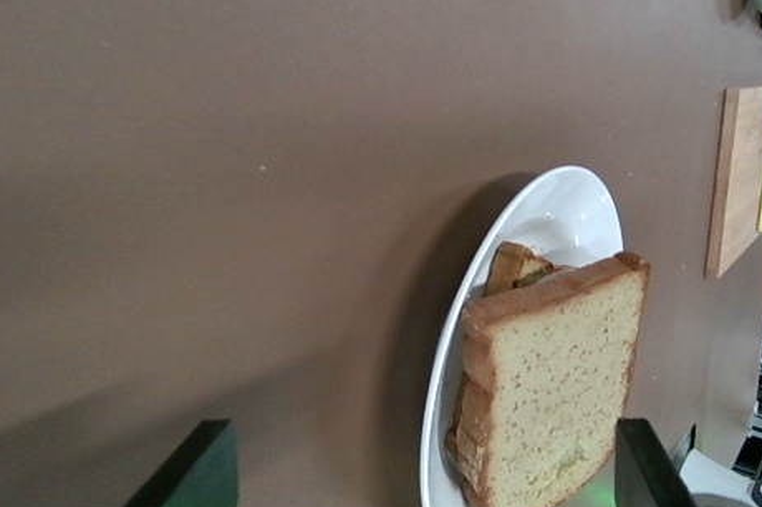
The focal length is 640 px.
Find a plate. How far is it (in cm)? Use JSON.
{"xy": [564, 216], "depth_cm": 38.0}
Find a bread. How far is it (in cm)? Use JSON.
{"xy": [549, 348], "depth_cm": 31.1}
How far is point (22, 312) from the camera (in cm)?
16.1
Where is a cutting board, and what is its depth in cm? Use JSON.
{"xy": [744, 128], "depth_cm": 81.3}
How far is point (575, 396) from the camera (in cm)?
33.7
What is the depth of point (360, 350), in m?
0.27
